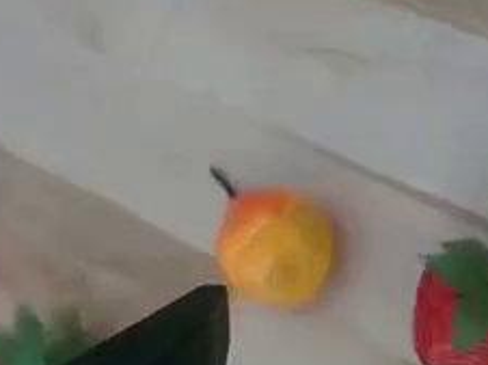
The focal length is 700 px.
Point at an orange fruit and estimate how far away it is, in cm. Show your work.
Position in the image: (277, 245)
Edge pixels: (219, 230), (335, 265)
Span in pixels = √((335 − 219)² + (265 − 230)²) = 121 px
Physical span ≈ 3.2 cm
Depth = focal length × physical span ÷ span in pixels = 700 × 3.2 ÷ 121 = 18.5 cm
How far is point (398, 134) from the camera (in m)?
0.19
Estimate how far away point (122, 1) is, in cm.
22.7
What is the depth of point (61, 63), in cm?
23.6
